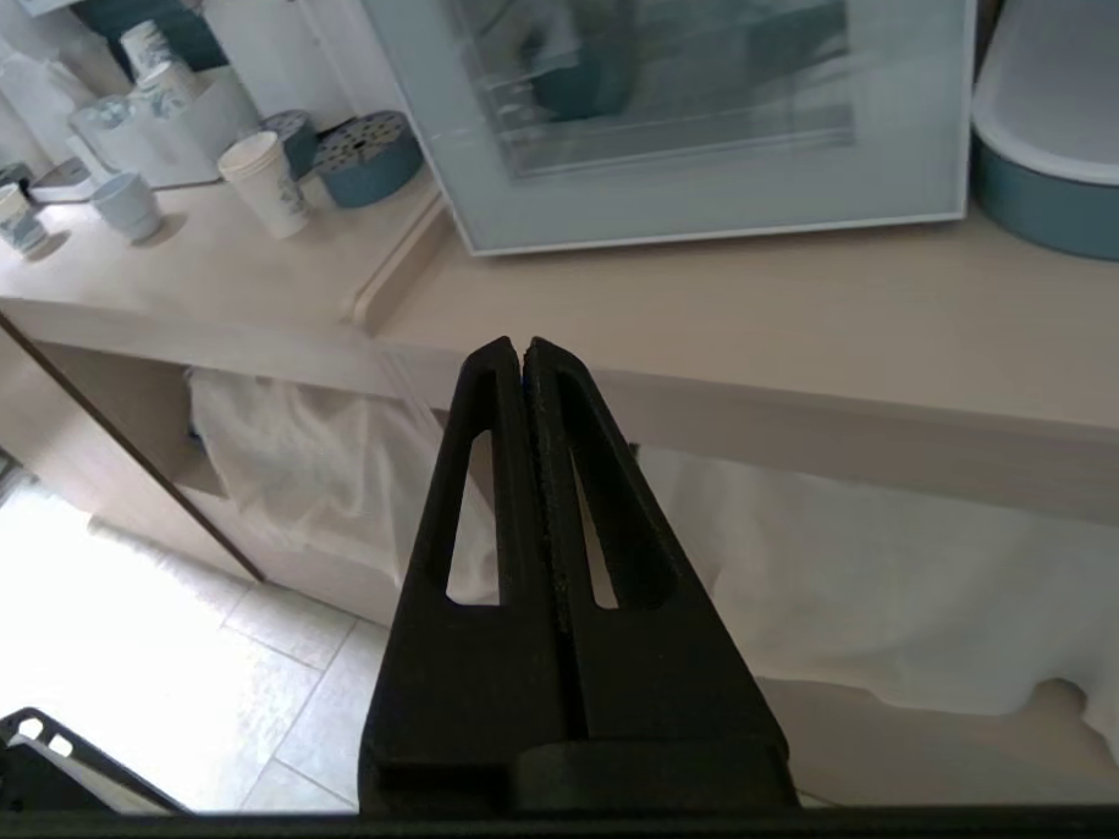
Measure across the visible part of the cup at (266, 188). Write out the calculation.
Physical size ≈ 11.6 cm
Opposite edges: (241, 139), (290, 236)
Size in pixels = √((290 − 241)² + (236 − 139)²) = 109 px
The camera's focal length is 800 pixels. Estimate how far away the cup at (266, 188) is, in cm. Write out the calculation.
Distance from the camera = focal length × physical size / size in pixels = 800 × 11.6 / 109 = 85.1 cm
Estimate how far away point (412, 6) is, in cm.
55.5
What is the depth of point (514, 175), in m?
0.63
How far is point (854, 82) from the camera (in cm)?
48.7
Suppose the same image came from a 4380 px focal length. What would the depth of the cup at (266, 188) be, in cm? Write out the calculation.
Distance from the camera = focal length × physical size / size in pixels = 4380 × 11.6 / 109 = 466.1 cm
